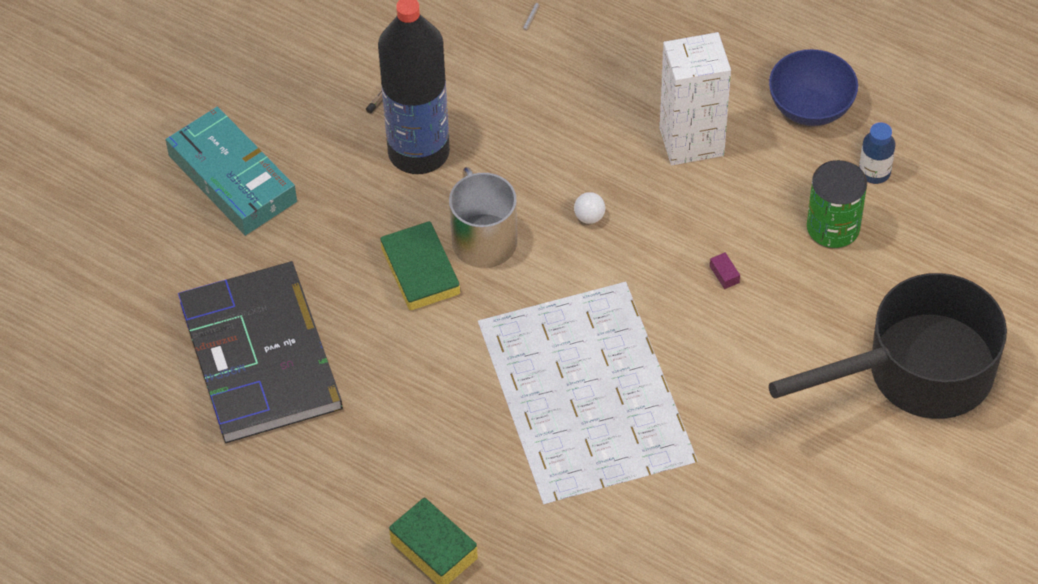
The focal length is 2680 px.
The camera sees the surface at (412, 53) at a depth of 3.5m.
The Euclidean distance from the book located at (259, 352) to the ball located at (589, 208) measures 0.5m.
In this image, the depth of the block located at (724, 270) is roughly 3.6m.
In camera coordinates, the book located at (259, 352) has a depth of 3.6m.
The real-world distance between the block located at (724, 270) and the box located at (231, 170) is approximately 0.7m.
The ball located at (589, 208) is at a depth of 3.7m.
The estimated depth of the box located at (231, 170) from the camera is 3.7m.
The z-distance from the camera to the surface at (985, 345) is 3.6m.
